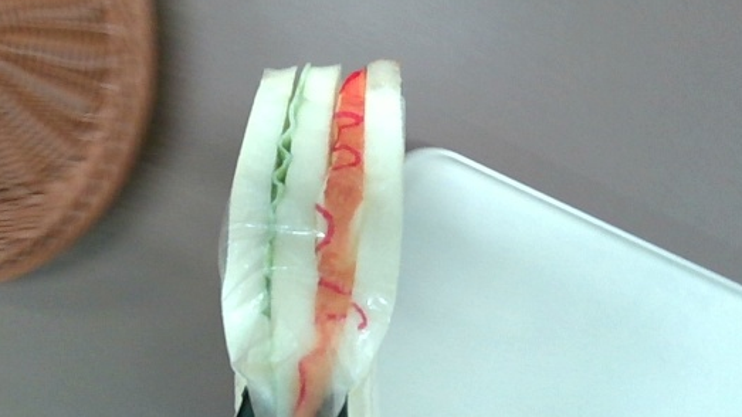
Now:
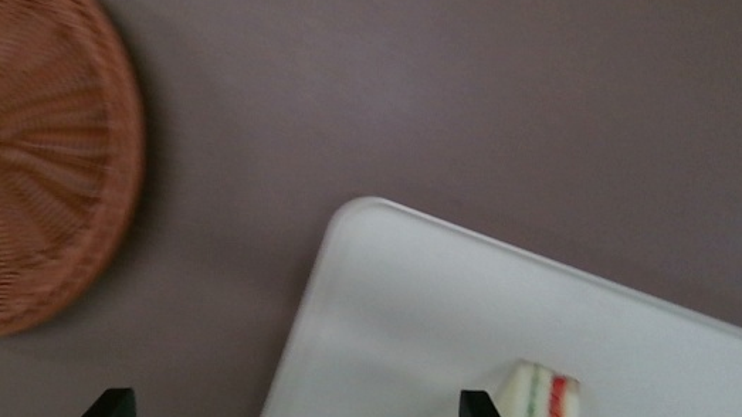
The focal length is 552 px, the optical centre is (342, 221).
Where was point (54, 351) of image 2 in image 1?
[40, 300]
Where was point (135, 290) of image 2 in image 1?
[137, 237]
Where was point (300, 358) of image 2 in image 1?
hidden
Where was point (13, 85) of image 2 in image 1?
out of view
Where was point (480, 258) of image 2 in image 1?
[557, 230]
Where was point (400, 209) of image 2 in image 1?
[469, 164]
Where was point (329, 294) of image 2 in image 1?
hidden
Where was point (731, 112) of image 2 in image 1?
out of view
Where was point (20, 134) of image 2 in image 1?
out of view
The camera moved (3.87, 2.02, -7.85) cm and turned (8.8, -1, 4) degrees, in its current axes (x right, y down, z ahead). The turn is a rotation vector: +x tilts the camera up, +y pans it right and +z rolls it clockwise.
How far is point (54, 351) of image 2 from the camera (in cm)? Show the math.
Same point in image 1: (40, 300)
Lens distortion: small
Without the rotation = (40, 300) rotated by (-8.8, 1, -4) degrees = (51, 409)
Disparity in y = 409 - 351 = 58 px
Pixels from centre = 409 - 221 = 188 px
Depth = (focal length * move down - pixels from centre * move ahead) / disparity = (552 * 2.02 - 188 * (-7.85)) / 58 = (1115.04 - (-1475.8)) / 58 = 2590.84 / 58 = 44.7 cm
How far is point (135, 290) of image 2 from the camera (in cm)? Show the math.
Same point in image 1: (137, 237)
Lens distortion: small
Without the rotation = (137, 237) rotated by (-8.8, 1, -4) degrees = (149, 337)
Disparity in y = 337 - 290 = 47 px
Pixels from centre = 337 - 221 = 116 px
Depth = (focal length * move down - pixels from centre * move ahead) / disparity = (552 * 2.02 - 116 * (-7.85)) / 47 = (1115.04 - (-910.6)) / 47 = 2025.64 / 47 = 43.1 cm
